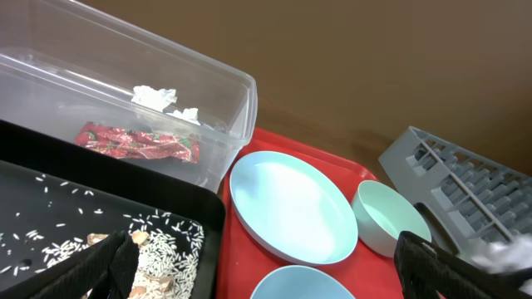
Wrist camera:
In the end effector frame, the vertical misalignment between the approach axis and the red tray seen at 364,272 is 21 cm down.
Relative to the jaws, the side-to-side position of the pale blue plate seen at 294,212 is 4 cm right.
Relative to my fingers, the light green bowl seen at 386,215 is on my right.
Measured from the camera, the light green bowl is 43 cm away.
